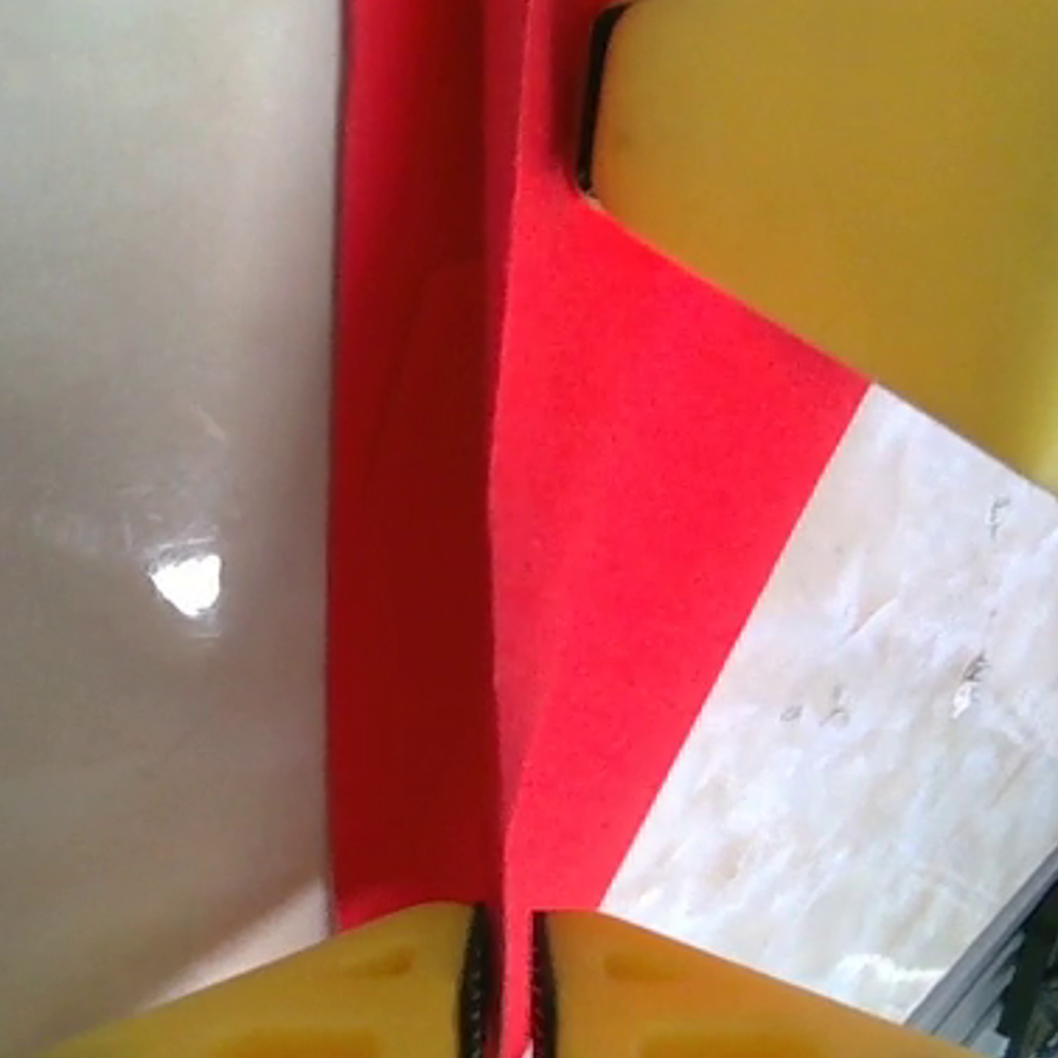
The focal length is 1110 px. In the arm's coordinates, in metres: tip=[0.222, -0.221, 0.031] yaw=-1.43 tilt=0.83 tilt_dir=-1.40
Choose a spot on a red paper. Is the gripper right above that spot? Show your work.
Red paper: pixel (582, 447)
Going straight down, the gripper lands at: (392, 875)
Offset right in the image: about 0.027 m
Offset up in the image: about 0.036 m
Image right, in the arm's axes = (cos(yaw), sin(yaw)) = (cos(-1.43), sin(-1.43)) = (0.140, -0.990)
Image up, in the arm's axes = (-sin(yaw), cos(yaw)) = (0.990, 0.140)
Move = offset right * image right + offset up * image up = 0.027 * (0.140, -0.990) + 0.036 * (0.990, 0.140) = (0.039, -0.022) m
New position = tip + move = (0.222, -0.221) + (0.039, -0.022) = (0.261, -0.243) m
Distance to move = sqrt(0.039^2 + (-0.022)^2) = 0.045 m
Lined up (within 0.02 m)? 0.045 >= 0.02, so no
